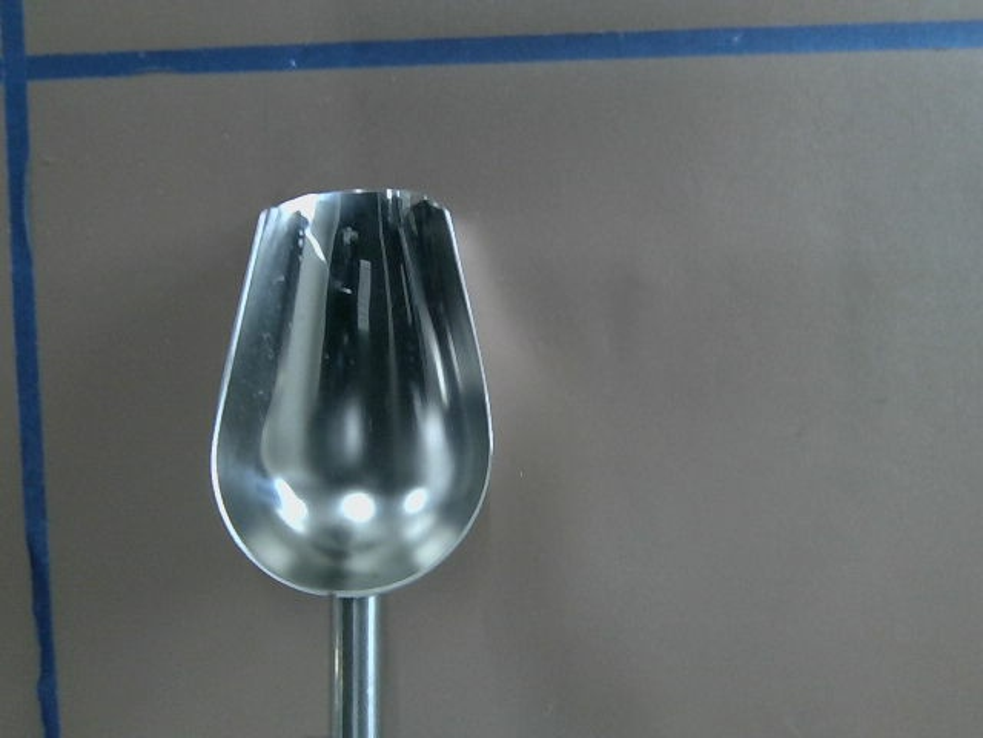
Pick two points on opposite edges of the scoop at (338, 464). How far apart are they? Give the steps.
Physical span ~ 10.3 cm
Edges: (212, 464), (489, 464)
Span in the image = 489 - 212 = 277 px
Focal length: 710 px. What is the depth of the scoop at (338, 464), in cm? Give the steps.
Distance from the camera = focal length * physical span / span in the image = 710 * 10.3 / 277 = 26.4 cm
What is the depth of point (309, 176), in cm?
28.1
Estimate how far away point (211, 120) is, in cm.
28.1
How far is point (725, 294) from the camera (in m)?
0.278
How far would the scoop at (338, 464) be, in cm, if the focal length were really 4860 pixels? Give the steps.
Distance from the camera = focal length * physical span / span in the image = 4860 * 10.3 / 277 = 180.7 cm
